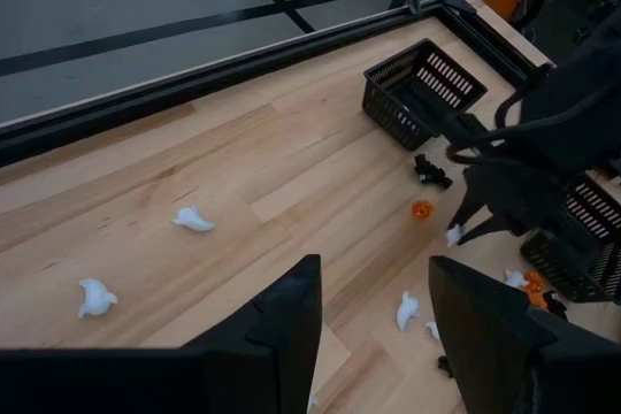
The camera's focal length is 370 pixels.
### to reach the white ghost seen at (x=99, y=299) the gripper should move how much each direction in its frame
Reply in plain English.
Relative to the gripper's fingertips, the white ghost seen at (x=99, y=299) is positioned 18.8 cm to the left, 9.4 cm down and 12.8 cm forward.

